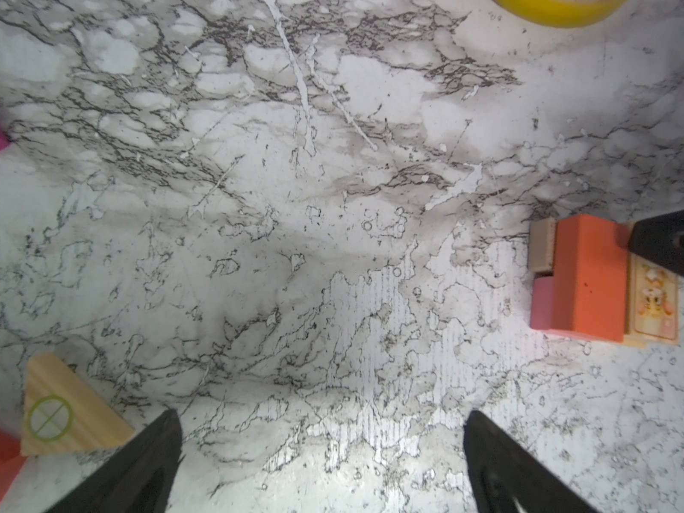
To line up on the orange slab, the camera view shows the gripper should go up.
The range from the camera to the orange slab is 15.1 cm.
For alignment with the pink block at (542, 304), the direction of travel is right.
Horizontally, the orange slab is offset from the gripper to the right.
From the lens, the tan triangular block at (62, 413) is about 12.8 cm away.
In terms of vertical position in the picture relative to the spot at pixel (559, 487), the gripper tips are further up.
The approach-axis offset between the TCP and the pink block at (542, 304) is 7.9 cm.
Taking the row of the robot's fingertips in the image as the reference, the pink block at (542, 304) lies above it.
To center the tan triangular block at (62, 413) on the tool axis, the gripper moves 11.5 cm to the left and 2.6 cm down.
